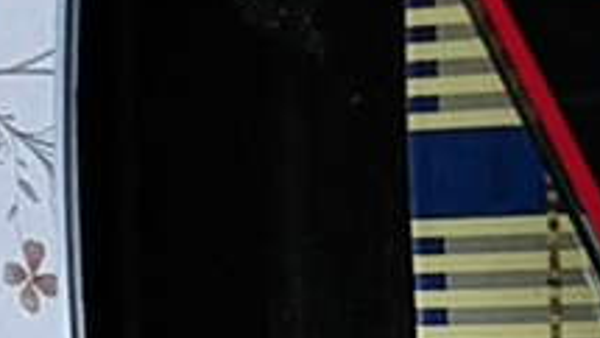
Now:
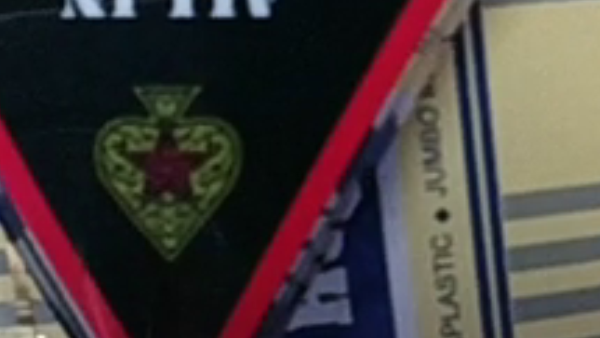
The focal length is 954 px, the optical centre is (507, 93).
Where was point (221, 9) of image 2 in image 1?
out of view
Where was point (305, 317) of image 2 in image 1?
out of view
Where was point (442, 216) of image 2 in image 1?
out of view
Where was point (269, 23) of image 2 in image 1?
out of view
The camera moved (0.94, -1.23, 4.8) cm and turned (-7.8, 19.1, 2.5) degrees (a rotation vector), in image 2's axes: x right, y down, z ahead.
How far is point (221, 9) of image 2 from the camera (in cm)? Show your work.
Match in image 1: out of view, so can't triangulate
Depth: about 7.5 cm
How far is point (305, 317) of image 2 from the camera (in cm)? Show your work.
Match in image 1: out of view, so can't triangulate
Depth: about 8.7 cm
